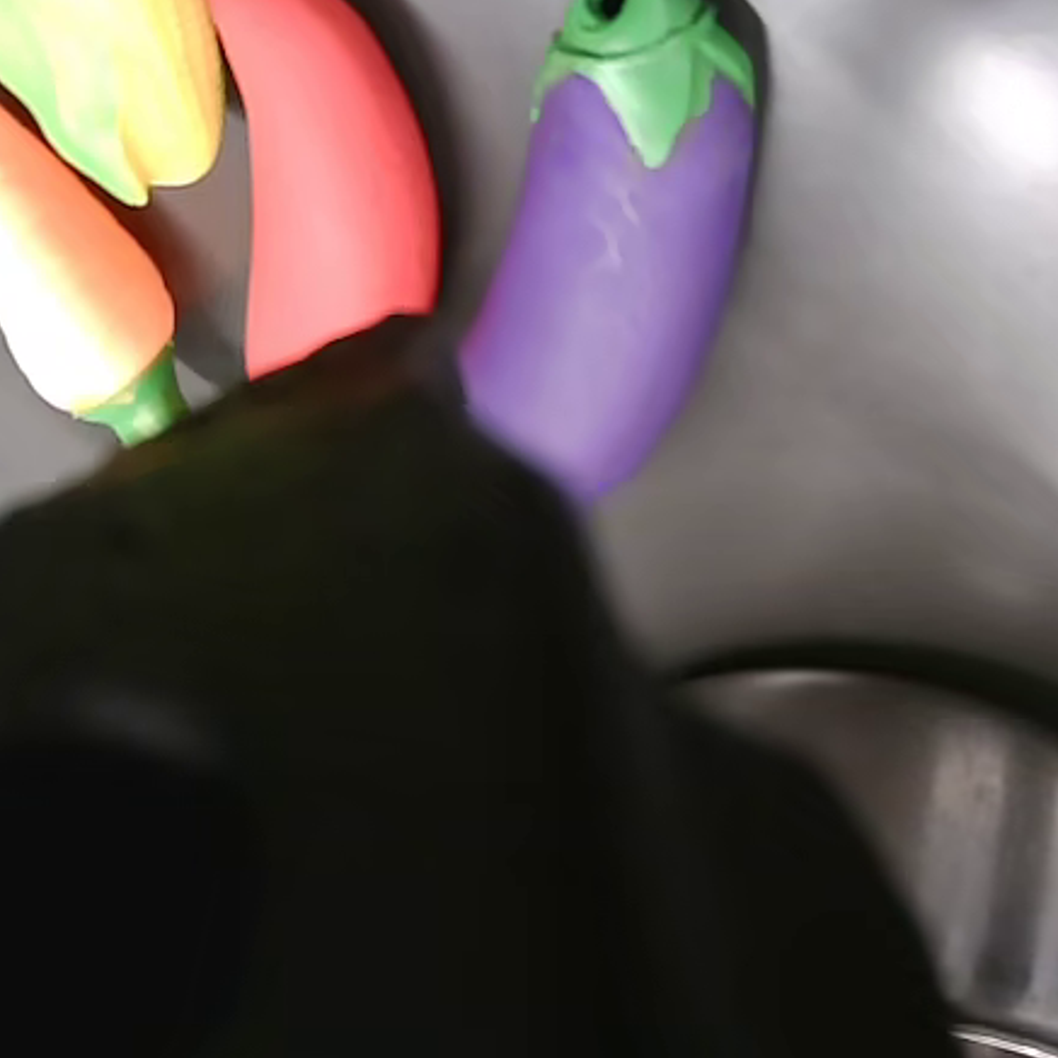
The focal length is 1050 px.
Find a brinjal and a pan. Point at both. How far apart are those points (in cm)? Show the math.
Brinjal: pixel (613, 277), depth: about 17.4 cm
Pan: pixel (996, 846), depth: about 22.0 cm
Offset in the image plane: about 14.9 cm
Depth offset = 22.0 - 17.4 = 4.6 cm
Distance = sqrt(offset in the image plane^2 + depth offset^2) = sqrt(14.9^2 + 4.6^2) = 15.6 cm
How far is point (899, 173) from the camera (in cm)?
17.3
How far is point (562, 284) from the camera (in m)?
0.179
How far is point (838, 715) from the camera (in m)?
0.248
